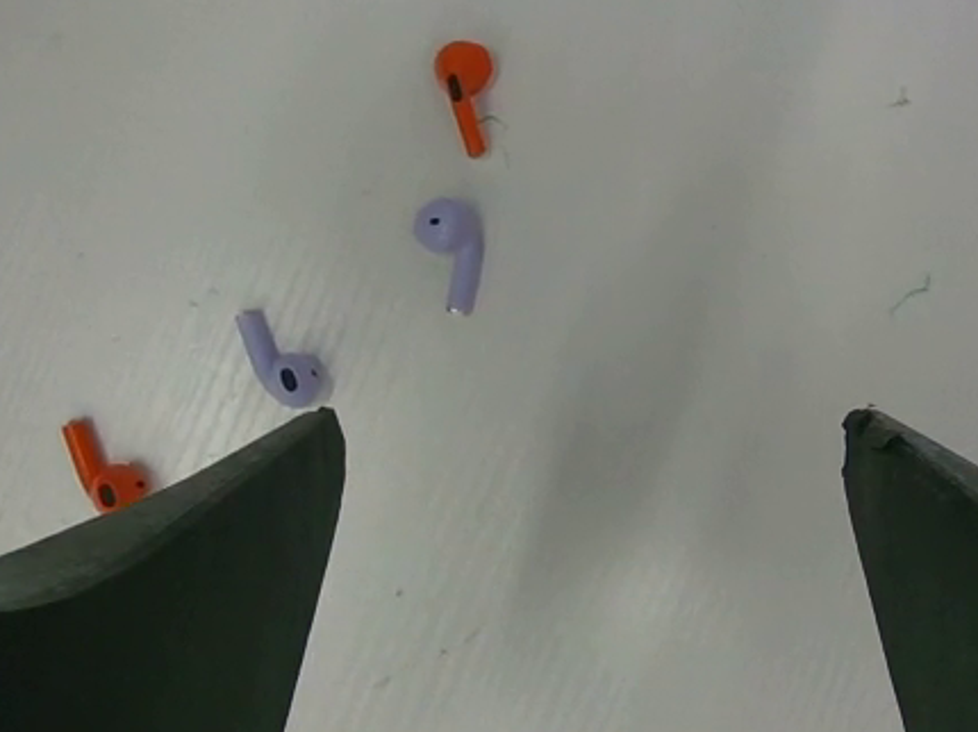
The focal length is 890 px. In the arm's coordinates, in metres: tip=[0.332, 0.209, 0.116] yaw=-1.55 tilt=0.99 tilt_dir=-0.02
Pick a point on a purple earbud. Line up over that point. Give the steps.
Purple earbud: pixel (449, 223)
Where the gripper would land: (571, 422)
Error right in the image: about -0.034 m
Error up in the image: about 0.054 m
Image right, in the arm's axes = (cos(yaw), sin(yaw)) = (cos(-1.55), sin(-1.55)) = (0.021, -1.000)
Image up, in the arm's axes = (-sin(yaw), cos(yaw)) = (1.000, 0.021)
Move = error right * image right + error up * image up = -0.034 * (0.021, -1.000) + 0.054 * (1.000, 0.021) = (0.053, 0.035) m
Target = tip + move = (0.332, 0.209) + (0.053, 0.035) = (0.385, 0.244) m
Length of the move = sqrt(0.053^2 + 0.035^2) = 0.064 m
Lined up already (within 0.02 m)? 0.064 >= 0.02, so no
